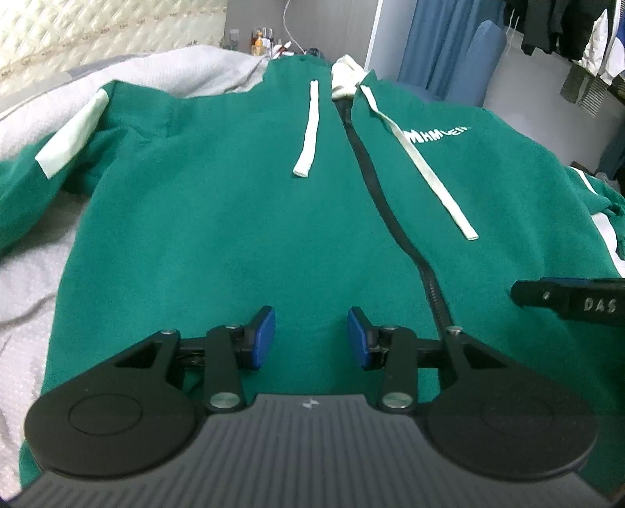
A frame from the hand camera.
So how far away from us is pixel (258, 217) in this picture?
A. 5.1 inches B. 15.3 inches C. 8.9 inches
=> C
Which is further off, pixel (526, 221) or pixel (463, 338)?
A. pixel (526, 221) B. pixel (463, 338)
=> A
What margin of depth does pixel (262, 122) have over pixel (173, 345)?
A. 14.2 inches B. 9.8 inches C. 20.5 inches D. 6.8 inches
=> B
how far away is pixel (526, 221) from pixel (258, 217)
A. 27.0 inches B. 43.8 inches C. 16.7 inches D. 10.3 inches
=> D
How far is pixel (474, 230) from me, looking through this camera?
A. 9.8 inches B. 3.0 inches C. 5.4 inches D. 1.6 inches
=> A
